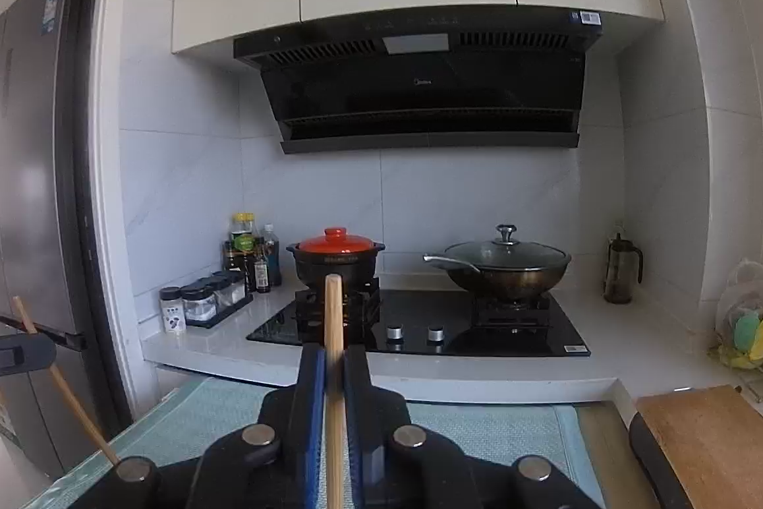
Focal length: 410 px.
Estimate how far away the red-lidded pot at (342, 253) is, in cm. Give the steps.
True size ~ 20.2 cm
Opposite edges: (294, 257), (376, 257)
Apparent size = 376 - 294 = 82 px
Depth = focal length * true size / apparent size = 410 * 20.2 / 82 = 101.0 cm
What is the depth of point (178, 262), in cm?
104.2
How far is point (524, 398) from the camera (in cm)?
63.3
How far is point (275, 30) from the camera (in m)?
0.868
